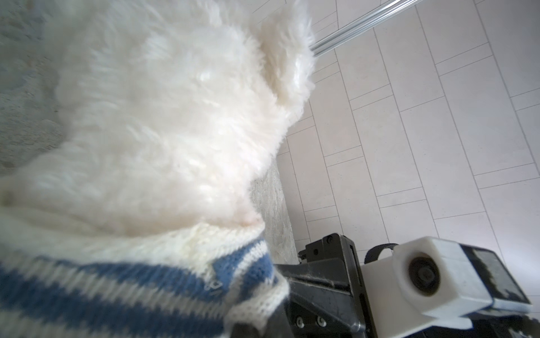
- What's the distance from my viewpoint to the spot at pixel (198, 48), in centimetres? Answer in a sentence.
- The spot at pixel (198, 48) has a depth from the camera of 8.1 centimeters.
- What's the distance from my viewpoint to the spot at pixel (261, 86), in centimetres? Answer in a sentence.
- The spot at pixel (261, 86) has a depth from the camera of 9.7 centimeters.
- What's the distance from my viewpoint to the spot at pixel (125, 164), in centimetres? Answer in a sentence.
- The spot at pixel (125, 164) has a depth from the camera of 6.2 centimeters.
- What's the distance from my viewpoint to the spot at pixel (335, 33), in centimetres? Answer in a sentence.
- The spot at pixel (335, 33) has a depth from the camera of 67.8 centimeters.
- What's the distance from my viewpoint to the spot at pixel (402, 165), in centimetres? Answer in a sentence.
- The spot at pixel (402, 165) has a depth from the camera of 62.6 centimeters.
